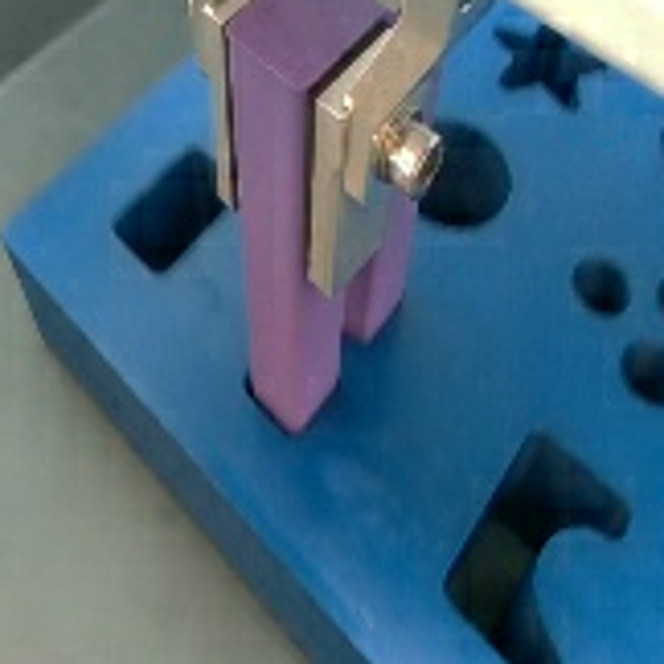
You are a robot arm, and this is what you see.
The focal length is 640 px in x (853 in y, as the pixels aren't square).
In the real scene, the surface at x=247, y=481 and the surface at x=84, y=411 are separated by 4 inches, point to point.
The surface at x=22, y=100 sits 13 inches from the camera.
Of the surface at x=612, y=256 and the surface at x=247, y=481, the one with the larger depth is the surface at x=612, y=256.
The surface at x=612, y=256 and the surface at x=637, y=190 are 1 inch apart.
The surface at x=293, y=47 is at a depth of 5 inches.
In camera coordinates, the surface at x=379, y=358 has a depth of 8 inches.
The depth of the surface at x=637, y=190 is 9 inches.
